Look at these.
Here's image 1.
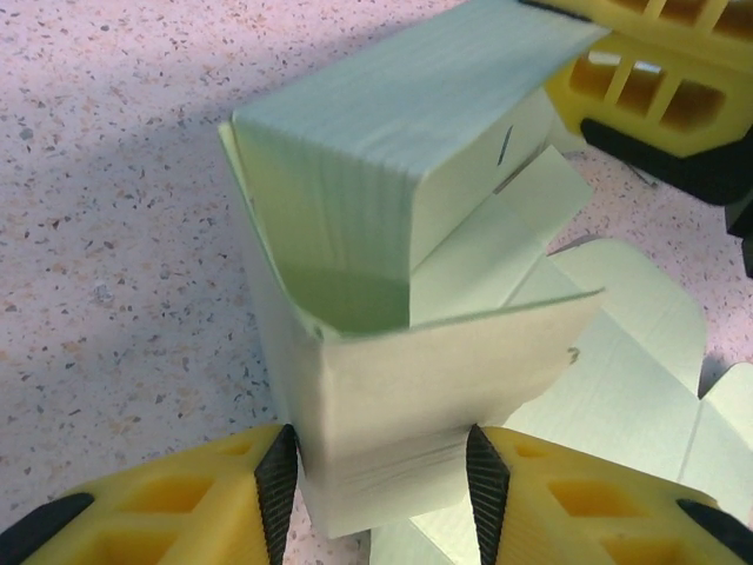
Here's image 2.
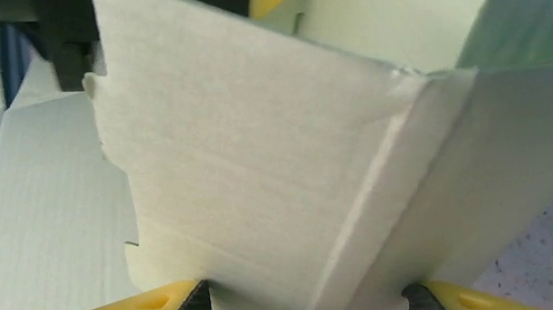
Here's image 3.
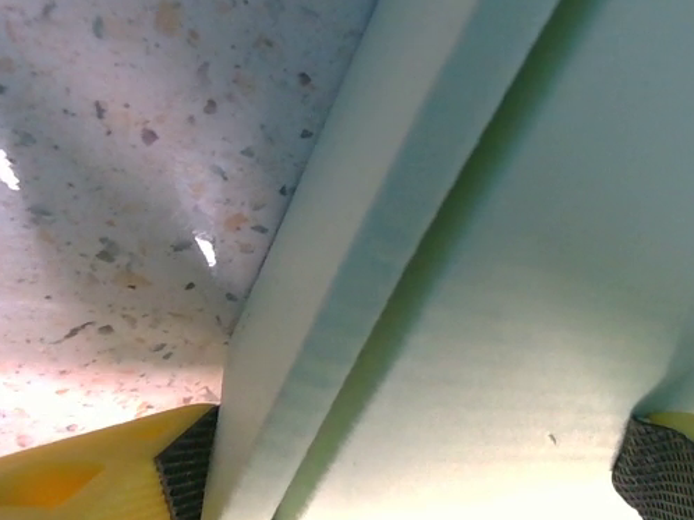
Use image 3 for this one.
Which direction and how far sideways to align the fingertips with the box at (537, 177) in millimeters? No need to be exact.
right: 12 millimeters
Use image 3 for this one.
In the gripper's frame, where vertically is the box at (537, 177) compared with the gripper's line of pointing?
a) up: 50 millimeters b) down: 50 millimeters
a
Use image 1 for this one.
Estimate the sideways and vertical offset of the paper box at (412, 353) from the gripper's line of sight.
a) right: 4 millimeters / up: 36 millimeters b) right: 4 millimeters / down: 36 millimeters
a
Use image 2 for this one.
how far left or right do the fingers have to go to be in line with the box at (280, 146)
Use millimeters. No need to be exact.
left: 5 millimeters
